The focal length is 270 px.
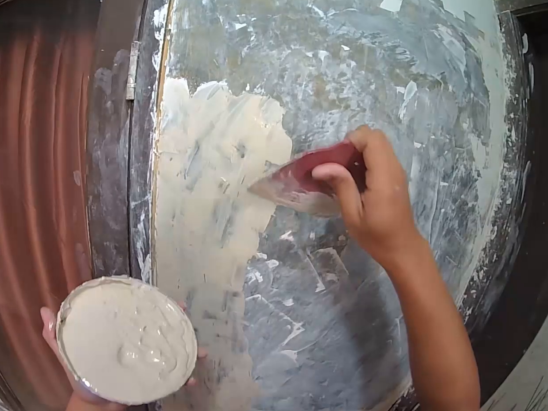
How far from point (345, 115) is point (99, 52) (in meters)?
0.348

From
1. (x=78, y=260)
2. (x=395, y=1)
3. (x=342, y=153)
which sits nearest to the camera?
(x=342, y=153)

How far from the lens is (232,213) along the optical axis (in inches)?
13.86

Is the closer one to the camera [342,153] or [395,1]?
[342,153]

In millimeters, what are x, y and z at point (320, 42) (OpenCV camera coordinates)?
(69, -208, 303)

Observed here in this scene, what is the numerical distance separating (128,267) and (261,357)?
0.274 meters

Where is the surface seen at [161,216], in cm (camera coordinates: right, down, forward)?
(-15.0, 1.5, 34.2)

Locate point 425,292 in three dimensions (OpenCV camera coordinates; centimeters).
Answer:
(15.4, 8.2, 23.1)

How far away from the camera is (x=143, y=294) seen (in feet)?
0.924

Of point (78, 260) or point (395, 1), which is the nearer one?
point (395, 1)

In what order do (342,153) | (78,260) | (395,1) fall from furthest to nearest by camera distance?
(78,260), (395,1), (342,153)

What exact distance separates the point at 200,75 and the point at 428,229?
1.309 feet

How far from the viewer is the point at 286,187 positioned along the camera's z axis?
267 millimetres

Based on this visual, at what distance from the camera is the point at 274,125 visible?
32.7cm

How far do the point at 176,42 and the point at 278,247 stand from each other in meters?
0.304

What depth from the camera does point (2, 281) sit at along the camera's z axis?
1.711 feet

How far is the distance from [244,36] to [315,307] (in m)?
0.398

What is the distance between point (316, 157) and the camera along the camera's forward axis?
9.13 inches

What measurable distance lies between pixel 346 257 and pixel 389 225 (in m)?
0.175

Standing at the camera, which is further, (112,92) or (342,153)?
(112,92)

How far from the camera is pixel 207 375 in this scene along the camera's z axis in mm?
428

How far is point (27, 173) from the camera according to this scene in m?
0.469

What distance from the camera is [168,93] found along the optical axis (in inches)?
11.90
